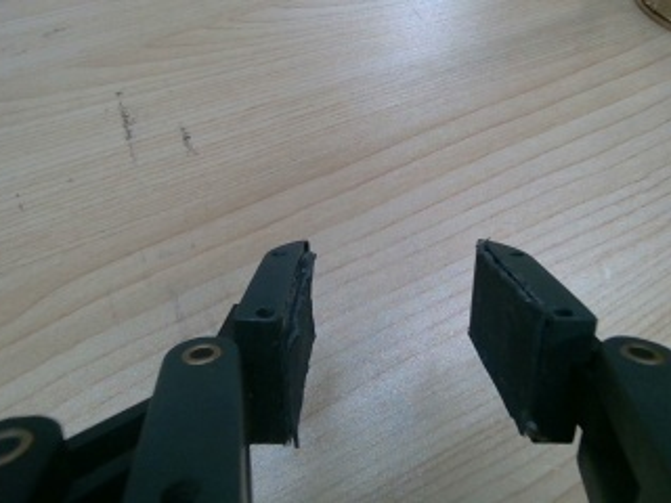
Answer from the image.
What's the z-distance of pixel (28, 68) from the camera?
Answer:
20.3 centimeters
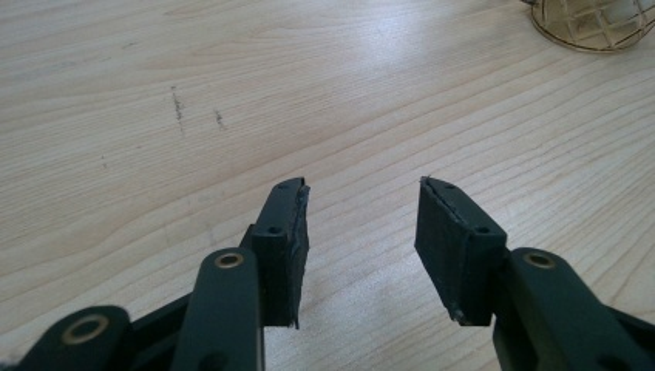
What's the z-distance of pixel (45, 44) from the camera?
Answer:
22.9 centimeters
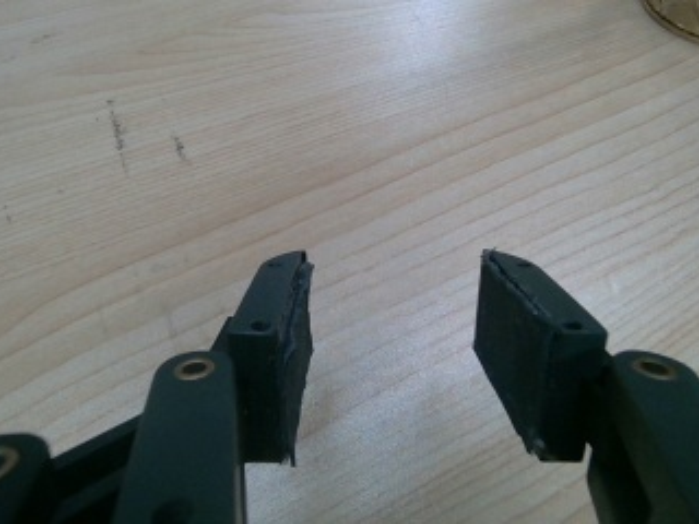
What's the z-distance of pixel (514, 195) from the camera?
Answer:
16.9 centimeters
